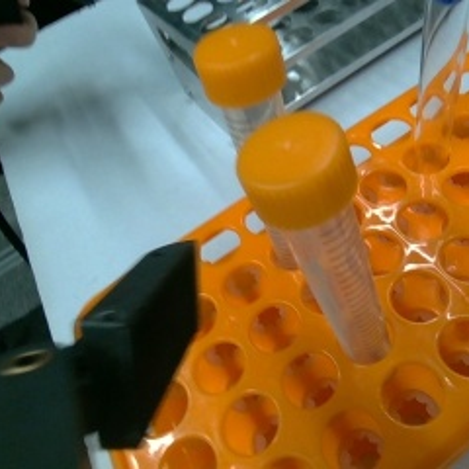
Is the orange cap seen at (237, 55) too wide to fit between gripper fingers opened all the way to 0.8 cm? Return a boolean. true
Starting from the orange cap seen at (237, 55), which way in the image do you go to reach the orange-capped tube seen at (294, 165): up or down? down
